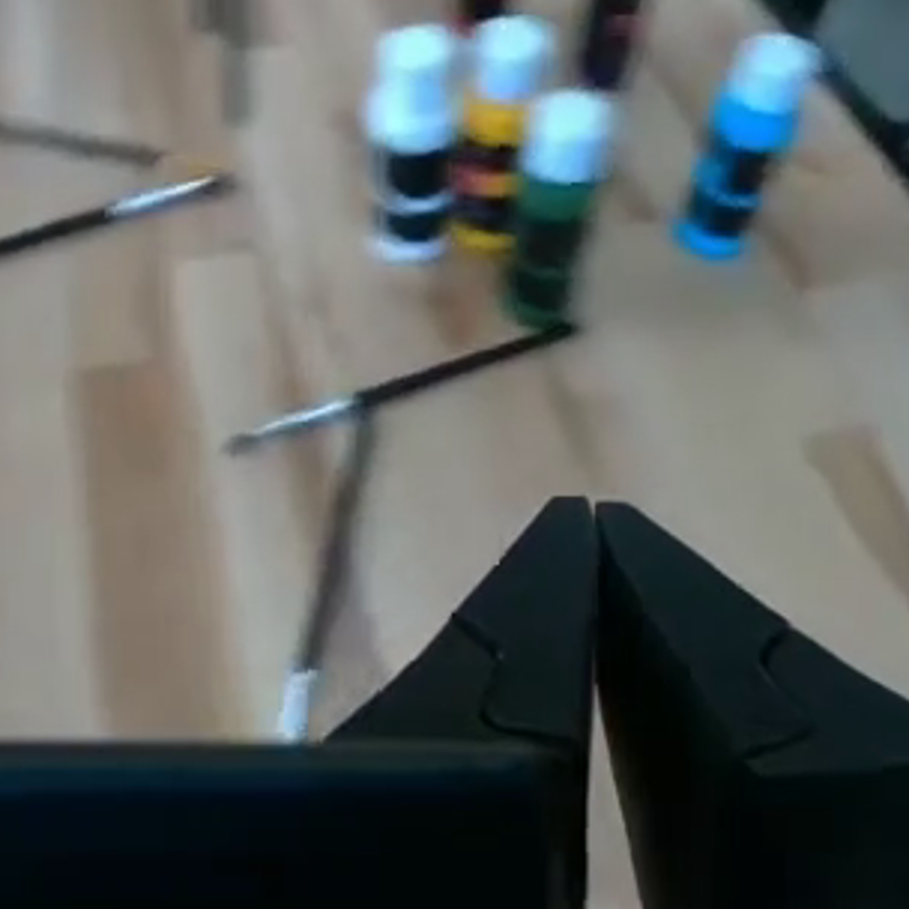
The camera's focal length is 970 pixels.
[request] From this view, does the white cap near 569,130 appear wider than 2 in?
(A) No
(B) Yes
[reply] (A) No
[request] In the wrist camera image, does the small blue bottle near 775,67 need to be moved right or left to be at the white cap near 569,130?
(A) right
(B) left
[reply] (B) left
